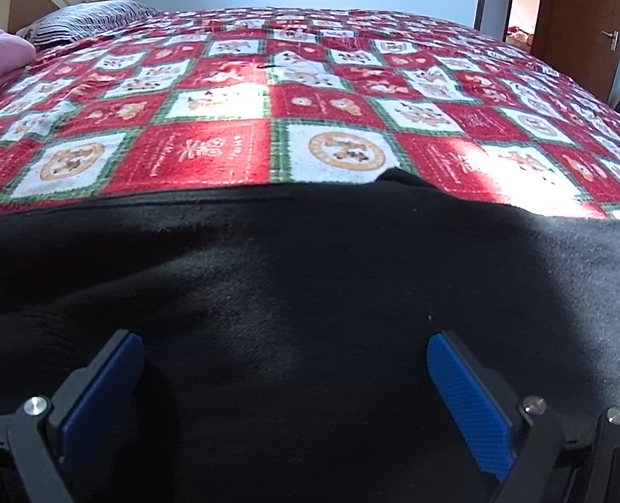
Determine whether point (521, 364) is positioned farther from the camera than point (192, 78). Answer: no
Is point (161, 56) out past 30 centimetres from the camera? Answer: yes
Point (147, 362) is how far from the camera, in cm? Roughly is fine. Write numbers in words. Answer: ten centimetres
